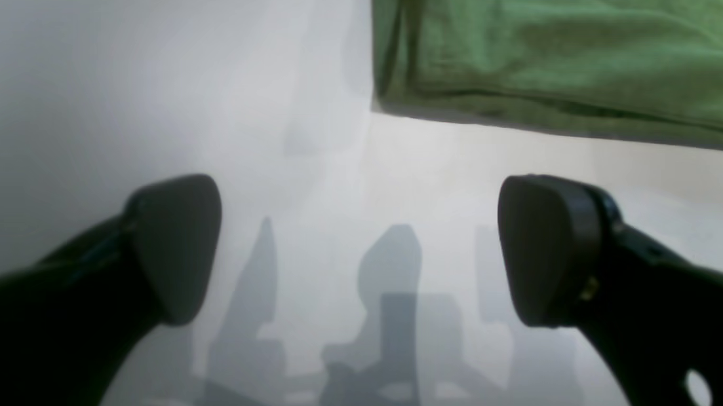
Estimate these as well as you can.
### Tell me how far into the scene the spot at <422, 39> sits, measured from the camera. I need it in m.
Somewhere near 0.148 meters.

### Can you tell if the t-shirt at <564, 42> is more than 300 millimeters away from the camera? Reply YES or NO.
NO

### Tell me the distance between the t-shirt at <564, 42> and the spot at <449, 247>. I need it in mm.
Looks like 106 millimeters.

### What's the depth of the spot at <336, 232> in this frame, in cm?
The camera is 16.0 centimeters from the spot at <336, 232>.

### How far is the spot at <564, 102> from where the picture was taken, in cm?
Somewhere near 17.0 centimeters.

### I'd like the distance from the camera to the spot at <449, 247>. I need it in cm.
It's 16.6 centimeters away.

